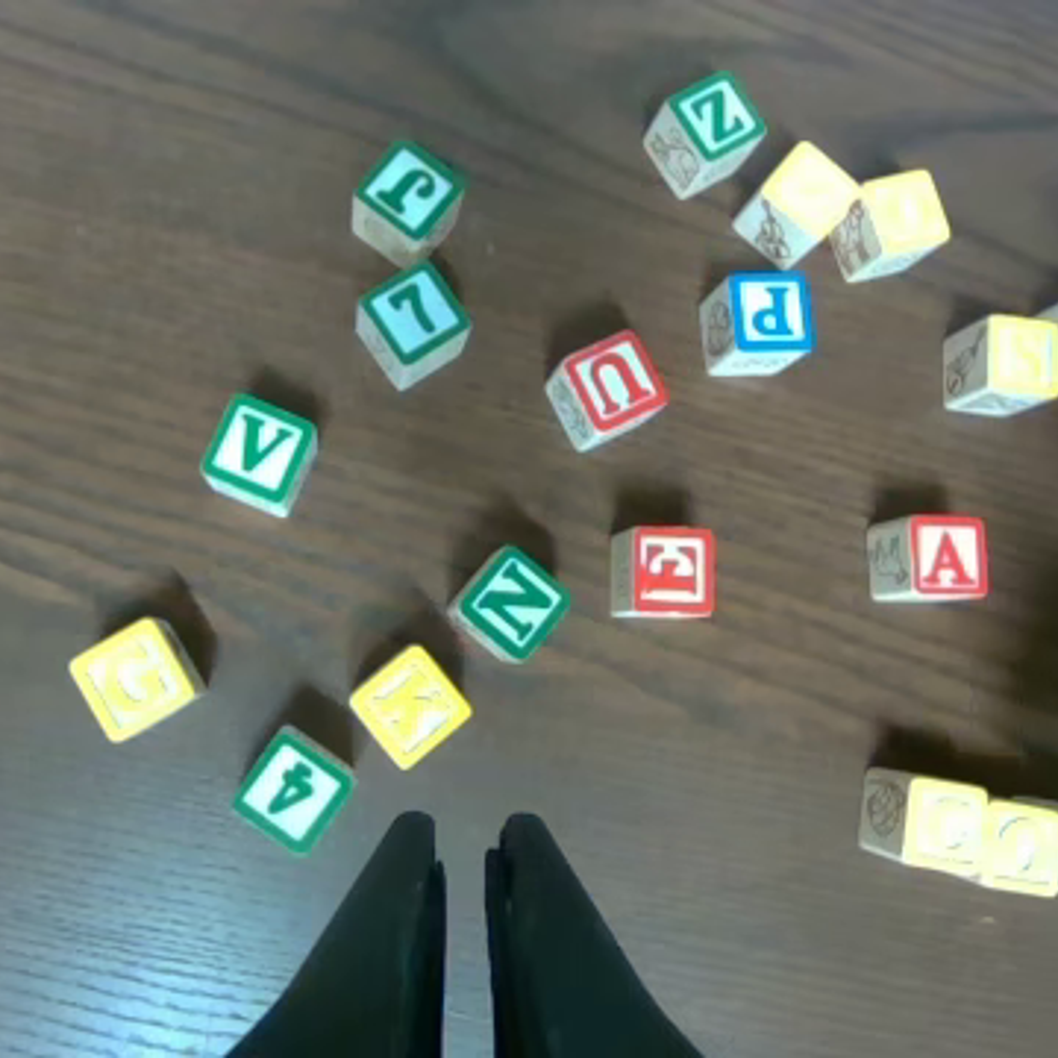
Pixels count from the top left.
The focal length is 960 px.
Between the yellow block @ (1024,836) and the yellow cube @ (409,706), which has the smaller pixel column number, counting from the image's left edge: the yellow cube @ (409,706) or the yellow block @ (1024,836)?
The yellow cube.

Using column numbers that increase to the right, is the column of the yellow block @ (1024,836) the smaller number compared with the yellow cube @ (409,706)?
No.

